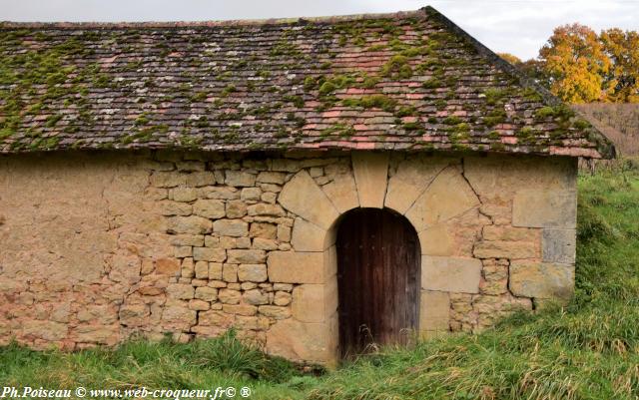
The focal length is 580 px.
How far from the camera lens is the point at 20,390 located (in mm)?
5137

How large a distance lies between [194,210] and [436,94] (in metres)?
2.93

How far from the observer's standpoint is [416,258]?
21.6 feet

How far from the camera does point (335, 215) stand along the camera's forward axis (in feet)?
20.4

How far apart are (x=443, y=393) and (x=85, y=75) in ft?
19.0

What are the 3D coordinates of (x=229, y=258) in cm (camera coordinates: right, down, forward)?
(-100, 65, 648)

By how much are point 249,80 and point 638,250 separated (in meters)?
5.49

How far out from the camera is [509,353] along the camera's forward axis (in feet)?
16.0

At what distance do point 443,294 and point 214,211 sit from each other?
8.64 ft

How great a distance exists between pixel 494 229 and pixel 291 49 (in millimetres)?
3313

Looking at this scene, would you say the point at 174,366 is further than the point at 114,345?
No

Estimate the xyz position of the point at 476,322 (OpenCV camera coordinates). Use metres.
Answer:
(1.60, 1.25, 5.93)

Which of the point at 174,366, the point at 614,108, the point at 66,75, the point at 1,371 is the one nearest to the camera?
the point at 174,366

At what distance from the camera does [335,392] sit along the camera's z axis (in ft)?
15.4

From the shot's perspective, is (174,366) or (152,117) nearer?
(174,366)

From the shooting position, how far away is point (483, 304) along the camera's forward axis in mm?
5910

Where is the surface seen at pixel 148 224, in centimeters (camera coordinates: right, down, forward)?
(-194, 28, 664)

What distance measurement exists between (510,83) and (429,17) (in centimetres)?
162

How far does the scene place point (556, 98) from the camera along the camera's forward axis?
5.80 meters

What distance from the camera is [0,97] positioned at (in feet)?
24.0

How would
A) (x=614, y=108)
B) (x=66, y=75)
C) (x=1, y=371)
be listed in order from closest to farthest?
(x=1, y=371) < (x=66, y=75) < (x=614, y=108)

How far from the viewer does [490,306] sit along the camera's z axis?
5891 mm

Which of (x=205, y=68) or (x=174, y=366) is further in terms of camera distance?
(x=205, y=68)
